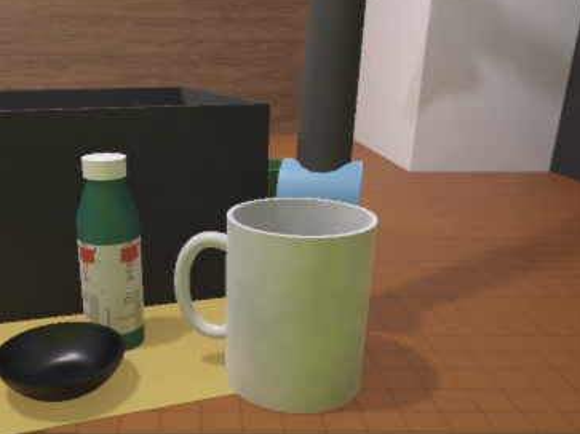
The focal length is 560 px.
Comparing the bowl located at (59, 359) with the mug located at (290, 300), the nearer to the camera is the mug.
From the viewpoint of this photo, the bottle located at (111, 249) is 15 in away.
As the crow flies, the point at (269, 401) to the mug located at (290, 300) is 3 in.
